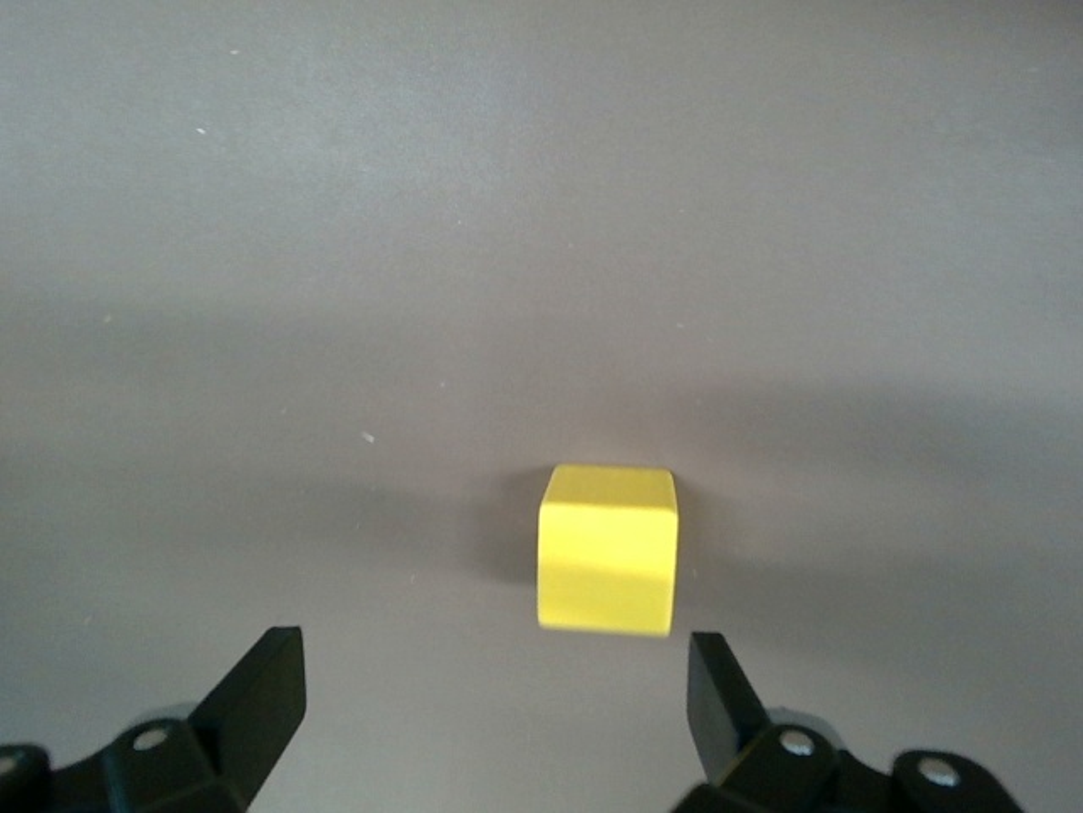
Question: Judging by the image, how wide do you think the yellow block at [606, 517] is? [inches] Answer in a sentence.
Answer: The yellow block at [606, 517] is roughly 1.9 inches across.

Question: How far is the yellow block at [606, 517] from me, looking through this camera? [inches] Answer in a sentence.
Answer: From the look of it, the yellow block at [606, 517] is 9.1 inches from the camera.

